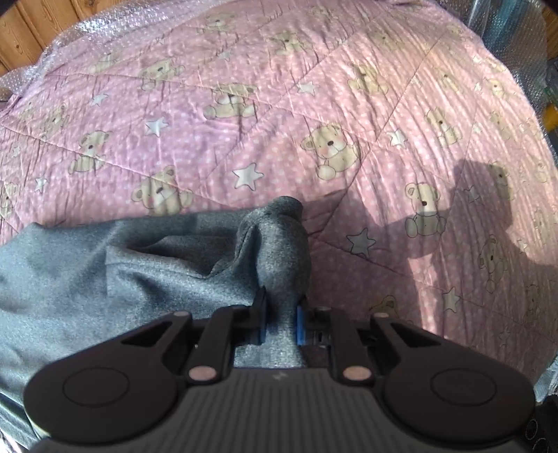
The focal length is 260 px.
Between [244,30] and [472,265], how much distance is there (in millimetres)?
426

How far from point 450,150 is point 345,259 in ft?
0.678

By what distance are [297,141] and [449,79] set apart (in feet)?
1.022

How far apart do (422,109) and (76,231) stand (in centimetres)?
41.7

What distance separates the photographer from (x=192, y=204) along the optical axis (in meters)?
0.224

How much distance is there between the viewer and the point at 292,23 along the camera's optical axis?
0.966ft

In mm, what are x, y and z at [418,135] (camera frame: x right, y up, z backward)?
(164, 122, -262)

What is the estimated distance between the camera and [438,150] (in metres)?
0.260

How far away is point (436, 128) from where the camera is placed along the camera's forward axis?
268 mm

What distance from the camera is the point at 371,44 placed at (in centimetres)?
29.4

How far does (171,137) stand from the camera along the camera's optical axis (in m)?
0.238

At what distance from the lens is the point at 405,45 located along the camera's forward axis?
0.308 m

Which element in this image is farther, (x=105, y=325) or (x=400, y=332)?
(x=105, y=325)

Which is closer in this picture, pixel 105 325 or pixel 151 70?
pixel 105 325

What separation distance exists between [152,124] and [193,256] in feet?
0.550

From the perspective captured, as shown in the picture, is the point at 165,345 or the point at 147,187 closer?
the point at 165,345

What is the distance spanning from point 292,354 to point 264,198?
0.458 feet

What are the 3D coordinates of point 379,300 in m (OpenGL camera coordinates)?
(0.089, -0.056, -0.217)

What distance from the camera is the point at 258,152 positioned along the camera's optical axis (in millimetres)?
240

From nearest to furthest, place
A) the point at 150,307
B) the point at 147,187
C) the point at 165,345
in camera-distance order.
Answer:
the point at 165,345 → the point at 150,307 → the point at 147,187

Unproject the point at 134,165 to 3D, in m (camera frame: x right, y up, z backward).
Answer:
(-0.151, 0.074, -0.229)

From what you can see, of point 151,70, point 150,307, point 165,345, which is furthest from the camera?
point 151,70

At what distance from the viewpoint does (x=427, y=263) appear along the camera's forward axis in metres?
0.228
